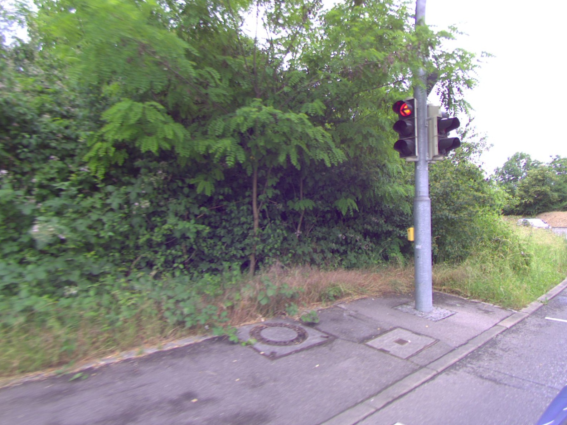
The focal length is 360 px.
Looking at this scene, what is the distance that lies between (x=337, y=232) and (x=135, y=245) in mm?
3570

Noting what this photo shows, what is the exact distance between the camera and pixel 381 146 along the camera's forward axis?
606 centimetres

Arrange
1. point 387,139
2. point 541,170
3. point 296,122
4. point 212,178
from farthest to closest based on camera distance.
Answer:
point 541,170 > point 387,139 > point 212,178 > point 296,122

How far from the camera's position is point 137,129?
4409 mm

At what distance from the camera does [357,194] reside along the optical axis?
22.4ft

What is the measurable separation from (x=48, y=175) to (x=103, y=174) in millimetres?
690

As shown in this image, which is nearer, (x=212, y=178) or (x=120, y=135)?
(x=120, y=135)

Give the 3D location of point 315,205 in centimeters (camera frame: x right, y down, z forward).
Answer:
(60, -14, 668)

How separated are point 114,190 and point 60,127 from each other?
1.26m

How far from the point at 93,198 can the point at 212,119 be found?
6.17ft

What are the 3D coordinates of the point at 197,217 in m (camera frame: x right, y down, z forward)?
(-1.41, 0.08, 5.90)

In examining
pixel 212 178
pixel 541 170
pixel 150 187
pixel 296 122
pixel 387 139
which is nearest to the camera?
pixel 296 122

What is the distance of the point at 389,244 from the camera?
7.70m

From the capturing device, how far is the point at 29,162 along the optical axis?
4758 mm

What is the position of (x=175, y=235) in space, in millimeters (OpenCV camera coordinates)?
(-1682, 348, 5582)

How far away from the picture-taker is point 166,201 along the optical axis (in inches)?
211

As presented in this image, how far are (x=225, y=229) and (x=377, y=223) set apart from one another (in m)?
3.37

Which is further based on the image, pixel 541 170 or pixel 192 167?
pixel 541 170

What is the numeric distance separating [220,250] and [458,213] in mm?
4639

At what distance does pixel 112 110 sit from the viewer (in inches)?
166

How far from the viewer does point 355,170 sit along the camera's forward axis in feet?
20.0

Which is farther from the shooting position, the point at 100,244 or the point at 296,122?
the point at 100,244

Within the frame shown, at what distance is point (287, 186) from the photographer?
7231 millimetres
